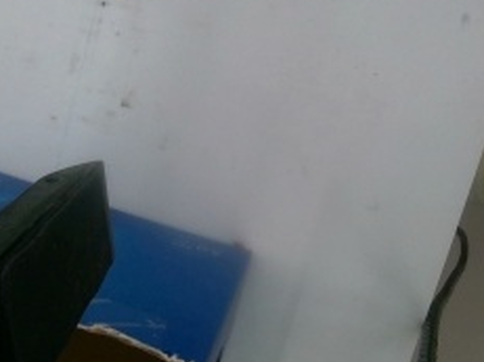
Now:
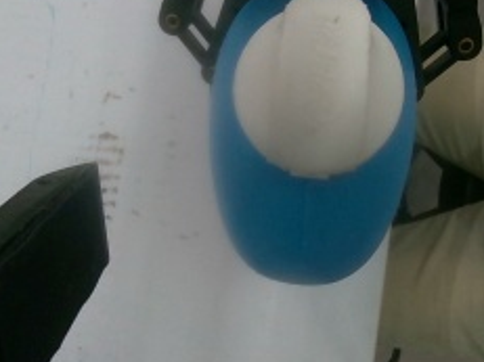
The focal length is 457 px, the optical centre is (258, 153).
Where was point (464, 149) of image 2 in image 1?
out of view
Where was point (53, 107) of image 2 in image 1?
out of view
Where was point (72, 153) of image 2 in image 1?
out of view
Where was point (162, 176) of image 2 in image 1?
out of view
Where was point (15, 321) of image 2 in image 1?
on the gripper
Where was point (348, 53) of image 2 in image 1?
out of view
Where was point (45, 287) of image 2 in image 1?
on the gripper
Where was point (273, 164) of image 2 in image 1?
moved
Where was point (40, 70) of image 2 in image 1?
out of view
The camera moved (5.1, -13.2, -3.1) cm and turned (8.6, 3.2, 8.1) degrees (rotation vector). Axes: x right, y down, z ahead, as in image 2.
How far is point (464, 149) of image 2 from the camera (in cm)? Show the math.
Same point in image 1: out of view, so can't triangulate
Depth by eye ≈ 51.7 cm
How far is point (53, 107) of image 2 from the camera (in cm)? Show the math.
Same point in image 1: out of view, so can't triangulate
Depth by eye ≈ 38.2 cm
